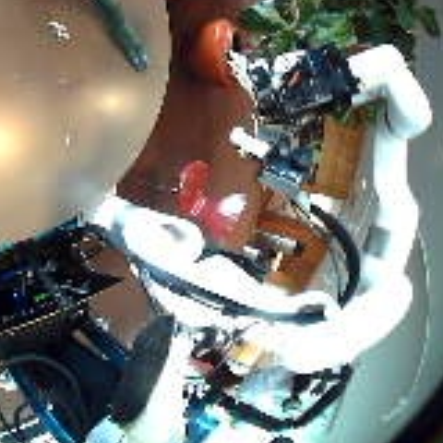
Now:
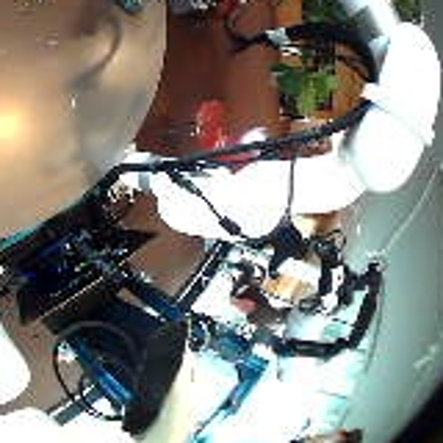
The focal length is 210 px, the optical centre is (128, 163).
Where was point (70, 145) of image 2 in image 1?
[57, 175]
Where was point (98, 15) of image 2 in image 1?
[107, 67]
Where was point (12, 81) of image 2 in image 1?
[18, 105]
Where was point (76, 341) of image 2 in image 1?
[19, 373]
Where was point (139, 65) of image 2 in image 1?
[134, 121]
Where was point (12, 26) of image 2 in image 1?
[31, 55]
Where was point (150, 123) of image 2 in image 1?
[136, 173]
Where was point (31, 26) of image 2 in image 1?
[48, 60]
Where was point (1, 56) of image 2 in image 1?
[14, 80]
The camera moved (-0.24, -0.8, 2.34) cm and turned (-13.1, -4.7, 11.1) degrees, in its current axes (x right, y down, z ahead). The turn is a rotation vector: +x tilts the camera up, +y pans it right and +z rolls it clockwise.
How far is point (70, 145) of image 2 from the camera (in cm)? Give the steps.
Same point in image 1: (57, 175)
Lens distortion: small
With the camera's turn undone = (57, 175) rotated by (13.1, 4.7, -11.1) degrees = (74, 139)
Disparity in y = 139 − 145 = -6 px, too small to triangulate
Depth by eye ≈ 39.8 cm
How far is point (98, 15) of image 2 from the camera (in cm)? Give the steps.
Same point in image 1: (107, 67)
Lens distortion: too large to triangulate
Depth by eye ≈ 37.1 cm
